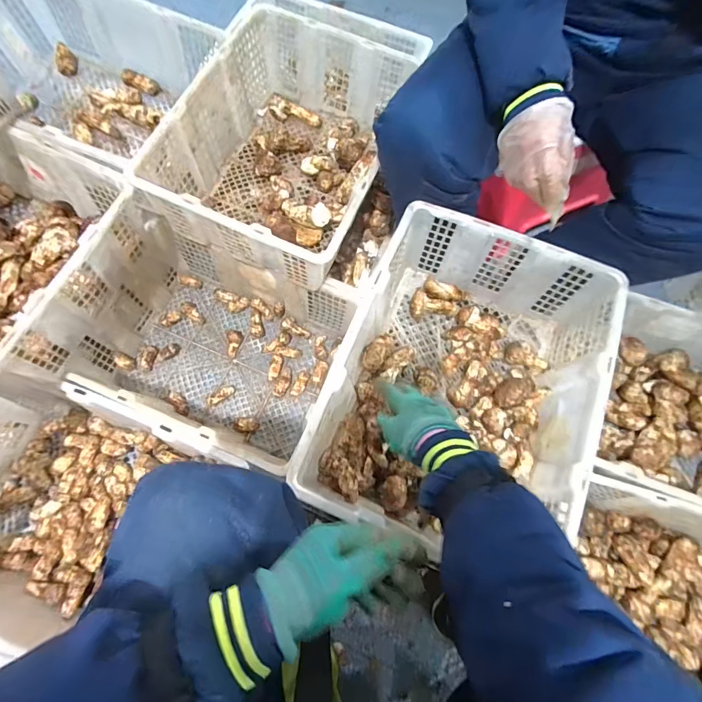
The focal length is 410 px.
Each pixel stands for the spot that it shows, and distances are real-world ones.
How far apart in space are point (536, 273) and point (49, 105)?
1.01 metres

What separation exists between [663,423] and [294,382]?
0.73 m

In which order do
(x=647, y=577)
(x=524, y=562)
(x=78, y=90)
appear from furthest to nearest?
(x=78, y=90) → (x=647, y=577) → (x=524, y=562)

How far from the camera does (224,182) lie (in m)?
0.81

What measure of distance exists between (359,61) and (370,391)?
62.2cm

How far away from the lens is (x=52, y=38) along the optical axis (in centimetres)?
81.8

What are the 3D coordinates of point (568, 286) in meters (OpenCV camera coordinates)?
(0.351, -0.104, 0.656)

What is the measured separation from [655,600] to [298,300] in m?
0.83

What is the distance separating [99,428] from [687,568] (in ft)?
3.61

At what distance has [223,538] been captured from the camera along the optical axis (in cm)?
36.2

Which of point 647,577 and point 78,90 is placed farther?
point 78,90

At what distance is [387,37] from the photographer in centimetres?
101.0

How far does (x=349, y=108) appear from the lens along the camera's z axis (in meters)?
0.85

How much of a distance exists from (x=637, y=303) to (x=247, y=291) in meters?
0.79

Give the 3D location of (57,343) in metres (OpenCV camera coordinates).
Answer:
(-0.462, -0.012, 0.640)

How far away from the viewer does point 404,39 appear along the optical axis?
101.8cm

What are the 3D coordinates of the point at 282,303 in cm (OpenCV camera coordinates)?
(-14.7, -10.1, 86.9)

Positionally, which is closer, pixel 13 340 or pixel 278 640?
pixel 278 640

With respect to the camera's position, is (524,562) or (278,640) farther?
(524,562)

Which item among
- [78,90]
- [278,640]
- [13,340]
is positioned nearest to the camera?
[278,640]

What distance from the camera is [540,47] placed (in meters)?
0.46

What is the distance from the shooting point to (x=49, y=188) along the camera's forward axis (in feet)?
2.36

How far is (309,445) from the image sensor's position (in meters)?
0.52
